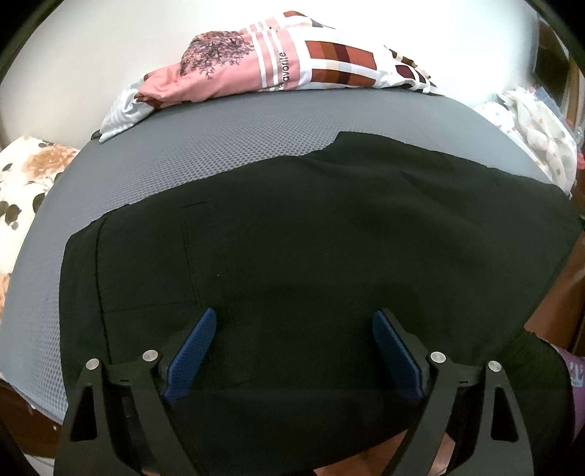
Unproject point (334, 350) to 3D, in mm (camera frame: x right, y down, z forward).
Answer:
(20, 51, 102)

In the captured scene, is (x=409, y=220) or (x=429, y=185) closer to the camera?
(x=409, y=220)

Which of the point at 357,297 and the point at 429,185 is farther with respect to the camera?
the point at 429,185

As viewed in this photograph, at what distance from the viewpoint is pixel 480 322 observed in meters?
0.10

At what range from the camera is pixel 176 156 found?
9.16 inches

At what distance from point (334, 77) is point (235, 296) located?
0.45 m

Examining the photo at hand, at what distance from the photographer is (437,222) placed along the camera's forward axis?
0.476 feet

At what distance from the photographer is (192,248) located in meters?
0.13

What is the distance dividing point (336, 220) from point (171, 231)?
111 mm

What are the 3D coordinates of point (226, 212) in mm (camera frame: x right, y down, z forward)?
(-44, -23, 144)

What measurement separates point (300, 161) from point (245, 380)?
0.525 ft

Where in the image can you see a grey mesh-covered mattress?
(227, 146)

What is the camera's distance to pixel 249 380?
0.09 metres

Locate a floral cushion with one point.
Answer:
(25,183)

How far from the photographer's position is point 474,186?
18.5 cm

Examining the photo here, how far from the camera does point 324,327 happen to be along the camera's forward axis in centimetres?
10.8

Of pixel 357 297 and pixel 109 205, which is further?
pixel 109 205

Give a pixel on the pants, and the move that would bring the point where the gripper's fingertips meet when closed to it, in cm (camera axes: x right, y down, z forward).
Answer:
(310,249), offset (1.0, -3.3, 0.2)

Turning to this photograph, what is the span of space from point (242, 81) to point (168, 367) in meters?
0.44

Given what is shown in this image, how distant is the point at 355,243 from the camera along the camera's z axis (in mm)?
136
